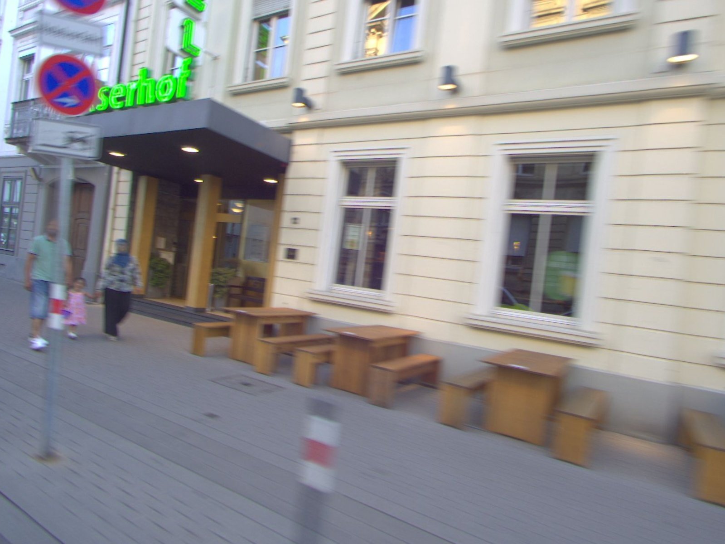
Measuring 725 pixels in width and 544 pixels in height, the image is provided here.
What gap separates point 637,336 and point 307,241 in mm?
5299

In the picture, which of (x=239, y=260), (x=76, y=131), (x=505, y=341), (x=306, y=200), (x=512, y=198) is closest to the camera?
(x=76, y=131)

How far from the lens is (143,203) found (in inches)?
444

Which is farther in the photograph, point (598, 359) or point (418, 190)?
point (418, 190)

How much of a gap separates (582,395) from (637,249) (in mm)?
1828

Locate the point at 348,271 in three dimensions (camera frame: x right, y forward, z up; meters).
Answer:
(-0.25, 8.06, 0.00)

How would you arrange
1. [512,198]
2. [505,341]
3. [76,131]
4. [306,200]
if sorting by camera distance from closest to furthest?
[76,131]
[505,341]
[512,198]
[306,200]

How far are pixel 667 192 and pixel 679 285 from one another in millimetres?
1063

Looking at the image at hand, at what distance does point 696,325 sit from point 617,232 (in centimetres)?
134

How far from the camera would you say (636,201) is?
17.8 ft

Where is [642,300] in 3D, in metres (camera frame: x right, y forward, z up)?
(3.37, 5.31, -0.33)

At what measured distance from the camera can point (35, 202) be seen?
46.0 ft

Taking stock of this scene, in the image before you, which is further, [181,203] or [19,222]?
[19,222]

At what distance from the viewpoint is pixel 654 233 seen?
17.4 ft

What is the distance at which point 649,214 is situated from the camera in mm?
5331

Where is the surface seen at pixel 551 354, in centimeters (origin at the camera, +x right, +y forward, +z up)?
(248, 579, -105)

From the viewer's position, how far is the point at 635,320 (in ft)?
17.5

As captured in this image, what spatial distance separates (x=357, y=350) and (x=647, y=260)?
369 cm

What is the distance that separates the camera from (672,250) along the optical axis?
5.19 meters

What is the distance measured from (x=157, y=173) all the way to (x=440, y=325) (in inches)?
324

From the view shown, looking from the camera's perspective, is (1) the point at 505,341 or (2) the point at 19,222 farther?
(2) the point at 19,222

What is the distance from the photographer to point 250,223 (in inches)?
446

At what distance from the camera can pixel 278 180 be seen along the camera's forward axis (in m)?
9.94
